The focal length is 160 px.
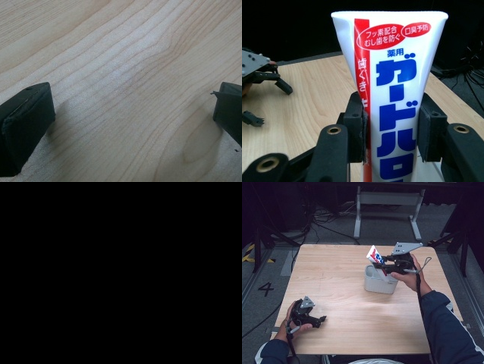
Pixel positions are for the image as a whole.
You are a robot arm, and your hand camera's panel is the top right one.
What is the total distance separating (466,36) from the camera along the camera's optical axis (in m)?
1.384

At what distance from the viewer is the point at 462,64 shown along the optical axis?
1.592 meters

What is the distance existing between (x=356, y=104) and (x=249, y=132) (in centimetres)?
33.4

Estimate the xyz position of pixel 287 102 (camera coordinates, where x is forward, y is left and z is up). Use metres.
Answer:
(0.389, 0.172, -0.027)

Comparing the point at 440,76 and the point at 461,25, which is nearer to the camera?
the point at 461,25

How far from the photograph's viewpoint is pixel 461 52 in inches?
57.44

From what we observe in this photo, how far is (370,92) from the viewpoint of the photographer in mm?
79

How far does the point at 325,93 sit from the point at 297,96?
0.213 feet

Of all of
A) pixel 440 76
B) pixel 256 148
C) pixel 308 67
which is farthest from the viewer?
pixel 440 76

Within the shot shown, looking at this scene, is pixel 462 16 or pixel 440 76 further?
pixel 440 76

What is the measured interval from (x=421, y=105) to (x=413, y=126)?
0.012 metres

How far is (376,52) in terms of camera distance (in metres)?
0.074

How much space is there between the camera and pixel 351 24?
0.072 meters

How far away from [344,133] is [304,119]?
1.039 feet

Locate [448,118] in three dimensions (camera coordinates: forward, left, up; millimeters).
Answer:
(380, -206, -66)

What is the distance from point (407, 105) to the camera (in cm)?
8.0

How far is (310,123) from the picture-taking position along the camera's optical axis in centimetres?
35.1
